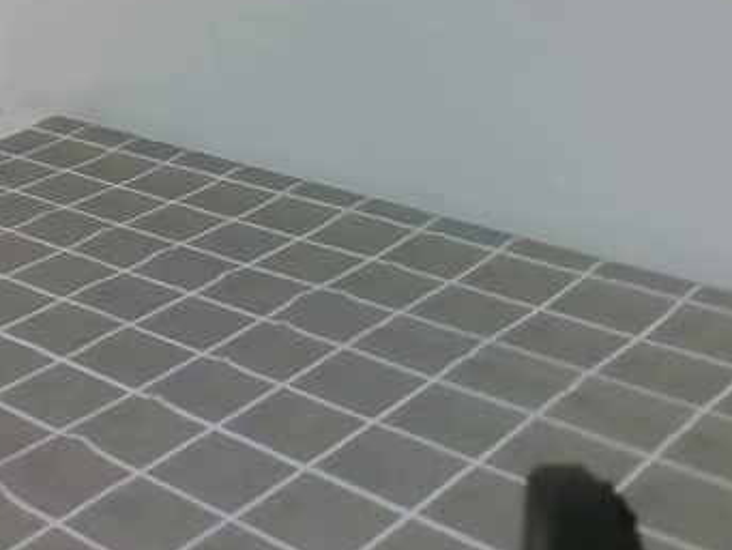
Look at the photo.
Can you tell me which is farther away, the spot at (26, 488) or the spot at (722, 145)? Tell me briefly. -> The farther one is the spot at (722, 145).
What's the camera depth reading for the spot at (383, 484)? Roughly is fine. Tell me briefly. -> Close to 46 cm.
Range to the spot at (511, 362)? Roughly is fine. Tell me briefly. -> About 54 cm from the camera.
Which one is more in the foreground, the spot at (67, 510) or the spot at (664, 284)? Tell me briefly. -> The spot at (67, 510), it seems.
